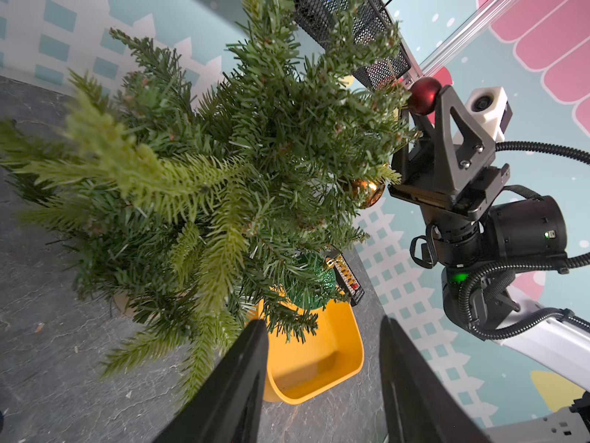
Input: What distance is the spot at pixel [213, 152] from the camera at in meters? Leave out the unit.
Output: 0.162
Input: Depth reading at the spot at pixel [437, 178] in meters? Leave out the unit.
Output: 0.211
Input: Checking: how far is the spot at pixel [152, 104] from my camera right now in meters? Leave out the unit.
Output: 0.134
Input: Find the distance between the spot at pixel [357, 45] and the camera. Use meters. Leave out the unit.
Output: 0.140
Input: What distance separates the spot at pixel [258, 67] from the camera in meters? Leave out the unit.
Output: 0.147
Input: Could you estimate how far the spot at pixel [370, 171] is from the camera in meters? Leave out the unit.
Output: 0.125
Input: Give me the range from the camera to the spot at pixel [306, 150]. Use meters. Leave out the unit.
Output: 0.156
